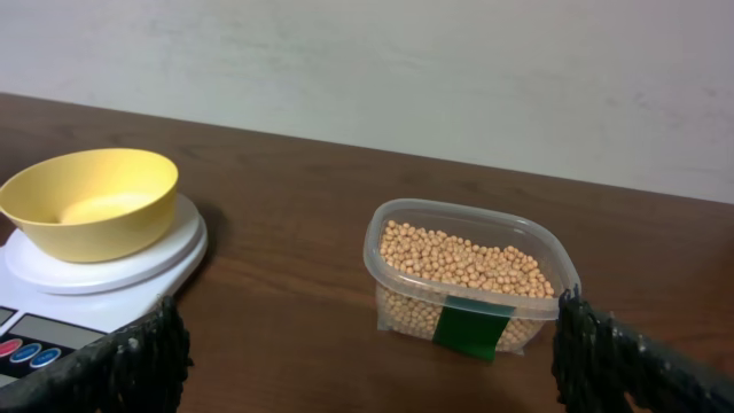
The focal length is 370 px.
1. If someone accidentally deleted half the image and the pale yellow bowl at pixel (87,201) survived, which half went, left or right?
right
2. Swiping the green label at pixel (470,330) toward the gripper: left or right, from the camera's view?
left
3. Suppose the green label at pixel (470,330) stays put and the gripper edges right from the camera's view. Does the gap between them shrink?
yes
